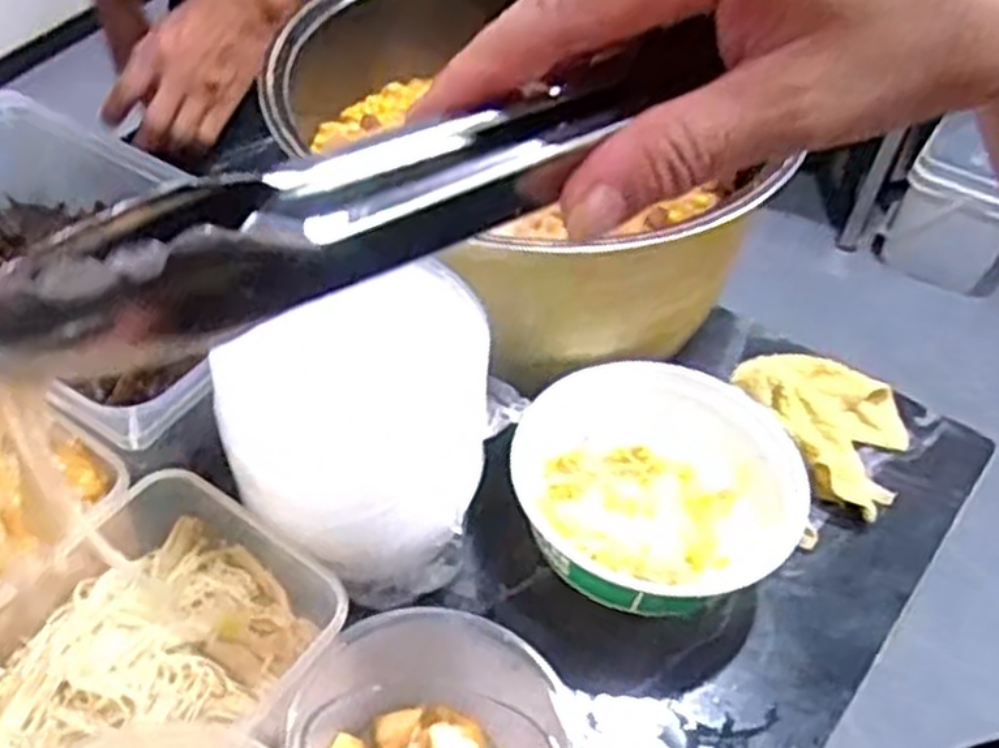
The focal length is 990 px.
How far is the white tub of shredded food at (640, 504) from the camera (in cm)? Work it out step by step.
Opposite edges: (512, 485), (810, 485)
Physical size ≈ 18.6 cm
Size in the image = 810 − 512 = 298 px
Depth = focal length × physical size / size in the image = 990 × 18.6 / 298 = 61.8 cm
